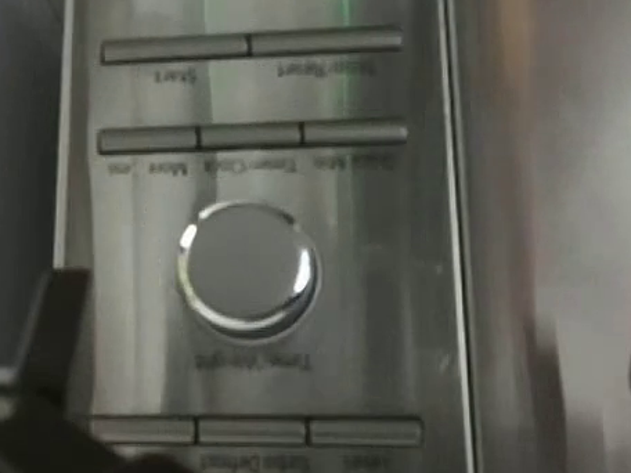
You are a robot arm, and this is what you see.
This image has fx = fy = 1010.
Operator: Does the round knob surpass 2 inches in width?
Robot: No
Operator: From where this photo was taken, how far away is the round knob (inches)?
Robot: 7.9 inches
